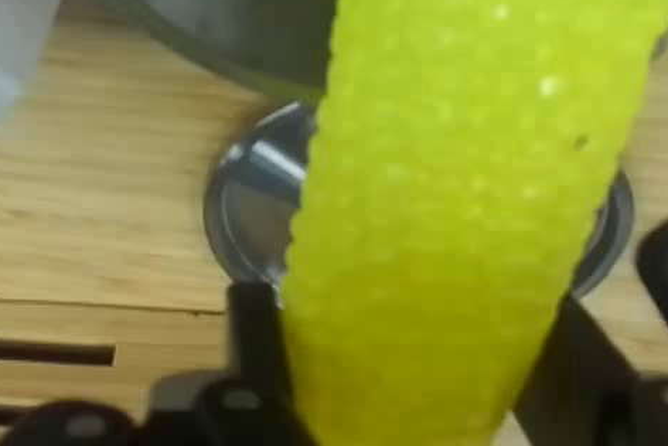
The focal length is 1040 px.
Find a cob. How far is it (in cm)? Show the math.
Position in the image: (515, 21)
Opposite edges: (336, 16), (630, 134)
Size in the image = √((630 - 336)² + (134 - 16)²) = 317 px
True size ≈ 4.1 cm
Distance = focal length × true size / size in the image = 1040 × 4.1 / 317 = 13.5 cm
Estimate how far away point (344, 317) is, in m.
0.14
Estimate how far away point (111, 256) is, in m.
0.35
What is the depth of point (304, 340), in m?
0.15
